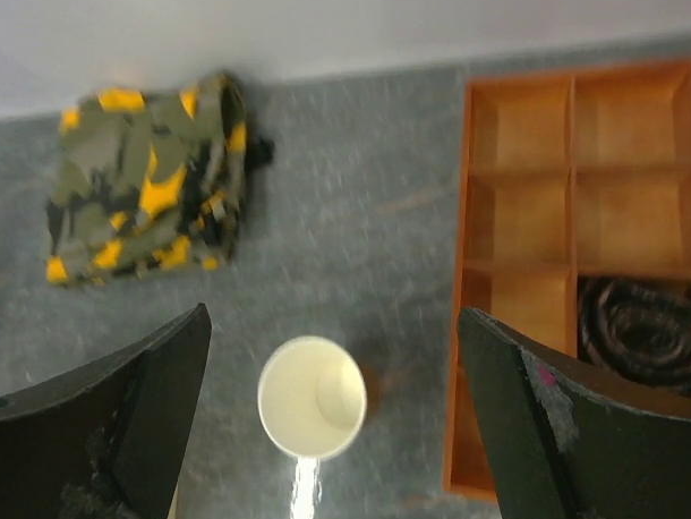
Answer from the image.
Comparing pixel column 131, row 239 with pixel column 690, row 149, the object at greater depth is pixel column 131, row 239.
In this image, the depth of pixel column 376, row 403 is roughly 0.398 metres.
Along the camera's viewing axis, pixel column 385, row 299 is 0.428 metres out.
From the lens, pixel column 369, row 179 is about 0.465 metres away.
